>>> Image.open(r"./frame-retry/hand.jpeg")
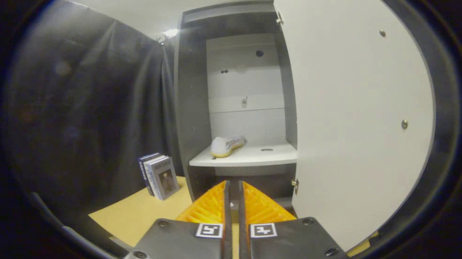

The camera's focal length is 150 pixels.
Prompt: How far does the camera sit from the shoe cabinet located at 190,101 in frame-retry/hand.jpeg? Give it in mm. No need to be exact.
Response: The shoe cabinet located at 190,101 in frame-retry/hand.jpeg lies at roughly 492mm from the camera.

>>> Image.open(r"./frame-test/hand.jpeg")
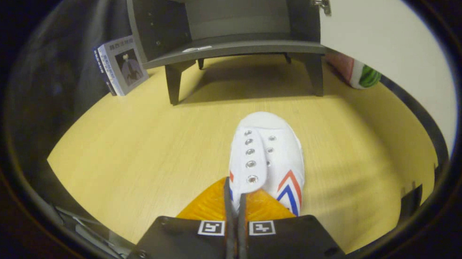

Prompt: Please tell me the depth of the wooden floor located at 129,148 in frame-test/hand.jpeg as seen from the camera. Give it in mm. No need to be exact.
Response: Seen from the camera, the wooden floor located at 129,148 in frame-test/hand.jpeg lies at a depth of 239mm.

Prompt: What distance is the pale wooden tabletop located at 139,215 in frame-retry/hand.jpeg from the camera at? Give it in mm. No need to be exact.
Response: From where the picture was taken, the pale wooden tabletop located at 139,215 in frame-retry/hand.jpeg is about 497mm away.

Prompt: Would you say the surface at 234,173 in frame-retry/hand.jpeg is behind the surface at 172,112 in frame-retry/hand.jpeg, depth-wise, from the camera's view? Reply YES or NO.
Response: NO

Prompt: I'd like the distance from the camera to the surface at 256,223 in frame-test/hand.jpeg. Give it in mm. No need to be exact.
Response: The surface at 256,223 in frame-test/hand.jpeg sits 70mm from the camera.

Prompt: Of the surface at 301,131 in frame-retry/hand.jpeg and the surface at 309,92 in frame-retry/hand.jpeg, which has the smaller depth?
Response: From the camera's viewpoint, the closer of the surface at 301,131 in frame-retry/hand.jpeg and the surface at 309,92 in frame-retry/hand.jpeg is the surface at 309,92 in frame-retry/hand.jpeg.

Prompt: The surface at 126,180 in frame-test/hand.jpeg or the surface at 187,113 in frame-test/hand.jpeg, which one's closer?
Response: Between the surface at 187,113 in frame-test/hand.jpeg and the surface at 126,180 in frame-test/hand.jpeg, the lens is nearest to the surface at 126,180 in frame-test/hand.jpeg.

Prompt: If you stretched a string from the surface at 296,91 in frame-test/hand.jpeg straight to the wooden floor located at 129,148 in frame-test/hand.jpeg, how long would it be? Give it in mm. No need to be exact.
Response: The real-world distance between the surface at 296,91 in frame-test/hand.jpeg and the wooden floor located at 129,148 in frame-test/hand.jpeg is approximately 354mm.

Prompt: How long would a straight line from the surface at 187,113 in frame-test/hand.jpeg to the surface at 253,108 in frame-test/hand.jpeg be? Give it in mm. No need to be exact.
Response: A string stretched from the surface at 187,113 in frame-test/hand.jpeg to the surface at 253,108 in frame-test/hand.jpeg would measure 126mm.

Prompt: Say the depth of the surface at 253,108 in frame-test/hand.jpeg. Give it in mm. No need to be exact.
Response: The scene depth at the surface at 253,108 in frame-test/hand.jpeg is 267mm.

